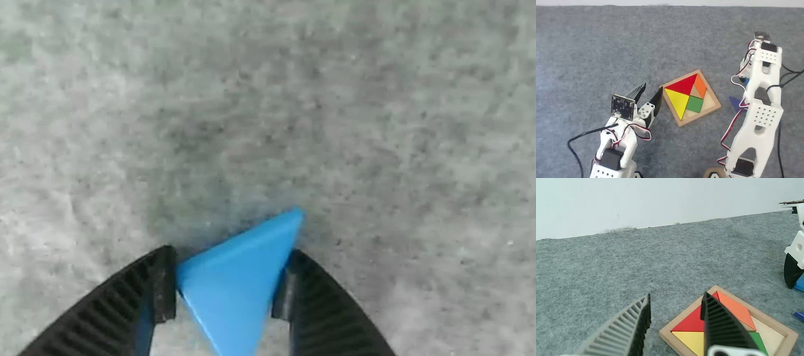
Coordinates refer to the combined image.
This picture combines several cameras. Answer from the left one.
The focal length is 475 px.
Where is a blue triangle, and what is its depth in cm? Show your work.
Location: (242, 272)
Edge pixels: (178, 266), (272, 300)
Size in pixels = √((272 − 178)² + (300 − 266)²) = 100 px
True size ≈ 2.5 cm
Distance = focal length × true size ÷ size in pixels = 475 × 2.5 ÷ 100 = 11.9 cm
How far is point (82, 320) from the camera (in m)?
0.094
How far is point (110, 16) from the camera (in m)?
0.097
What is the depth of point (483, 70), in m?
0.099
